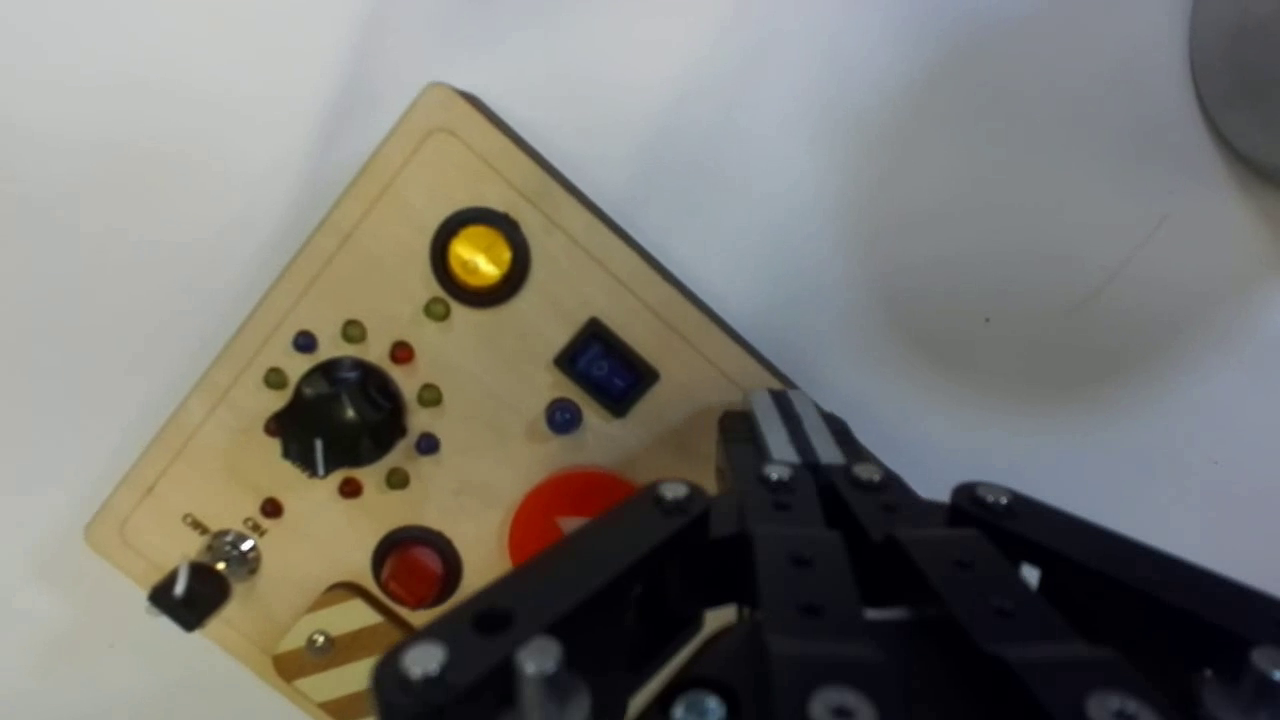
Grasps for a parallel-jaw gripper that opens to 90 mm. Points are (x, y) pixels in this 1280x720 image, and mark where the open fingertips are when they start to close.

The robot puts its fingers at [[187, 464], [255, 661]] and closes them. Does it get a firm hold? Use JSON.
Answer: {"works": true}

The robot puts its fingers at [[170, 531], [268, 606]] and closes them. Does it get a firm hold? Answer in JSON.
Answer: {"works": true}

